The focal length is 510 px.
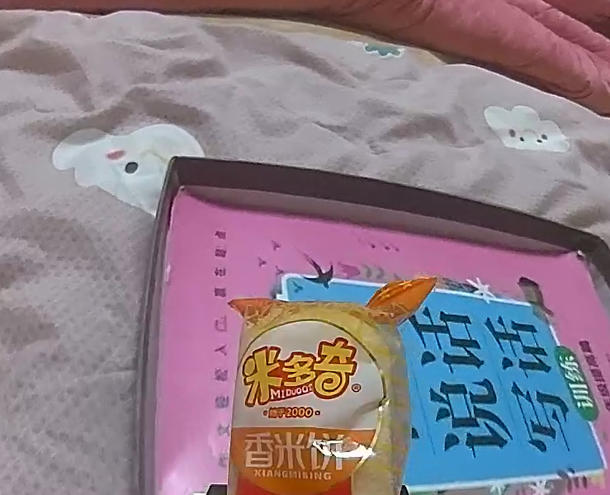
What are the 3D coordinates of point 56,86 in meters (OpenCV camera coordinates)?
(-0.180, -0.129, 0.335)

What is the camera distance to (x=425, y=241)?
313 mm

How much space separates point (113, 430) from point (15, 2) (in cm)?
51.0

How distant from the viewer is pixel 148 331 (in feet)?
0.615

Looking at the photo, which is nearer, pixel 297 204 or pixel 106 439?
pixel 106 439

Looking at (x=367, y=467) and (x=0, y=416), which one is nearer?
(x=367, y=467)

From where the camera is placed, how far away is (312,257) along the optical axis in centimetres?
27.4

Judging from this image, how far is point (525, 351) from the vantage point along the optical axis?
0.267m

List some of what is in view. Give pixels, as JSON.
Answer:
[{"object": "tray", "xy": [150, 381]}]

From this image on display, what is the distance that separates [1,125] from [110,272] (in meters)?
0.164

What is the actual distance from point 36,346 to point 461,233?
0.839 ft

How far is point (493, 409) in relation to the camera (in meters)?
0.229

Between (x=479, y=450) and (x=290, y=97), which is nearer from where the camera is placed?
(x=479, y=450)

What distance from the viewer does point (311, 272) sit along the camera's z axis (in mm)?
266

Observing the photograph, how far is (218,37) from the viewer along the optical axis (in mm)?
424

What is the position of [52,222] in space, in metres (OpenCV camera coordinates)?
(-0.120, -0.017, 0.225)

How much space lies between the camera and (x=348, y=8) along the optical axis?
0.661m

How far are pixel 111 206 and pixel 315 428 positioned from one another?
18.9cm
